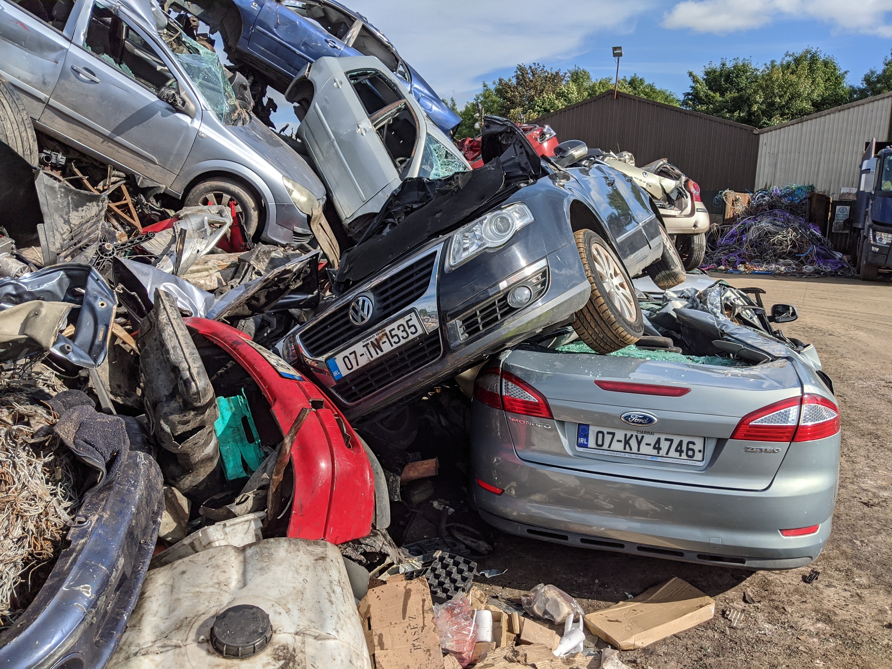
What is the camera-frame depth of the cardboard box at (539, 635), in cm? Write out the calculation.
Edge pixels: (520, 630), (560, 638)
Real size across the line of sight ~ 16.8 cm
Apparent size = sqrt((560 - 520)**2 + (638 - 630)**2) = 41 px
Focal length ~ 640 px
Distance from the camera = focal length * real size / apparent size = 640 * 16.8 / 41 = 262.2 cm
